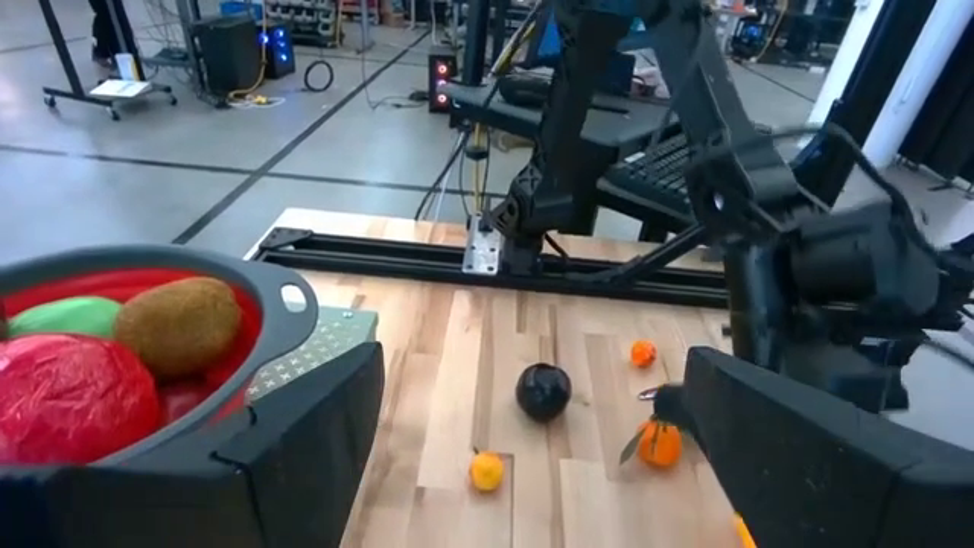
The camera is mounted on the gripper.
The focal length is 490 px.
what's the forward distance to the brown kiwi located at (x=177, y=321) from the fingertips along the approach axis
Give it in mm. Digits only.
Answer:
154
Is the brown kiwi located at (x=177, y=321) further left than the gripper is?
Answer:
yes
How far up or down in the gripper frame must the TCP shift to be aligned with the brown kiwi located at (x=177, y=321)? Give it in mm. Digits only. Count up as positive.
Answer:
-62
